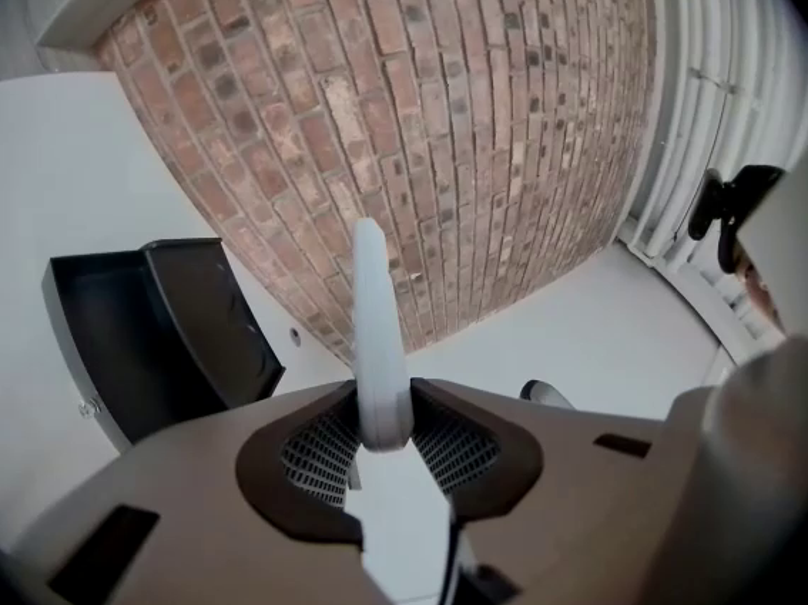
Would you say the remote is wider than 1 centimeter? True or false?
=> true
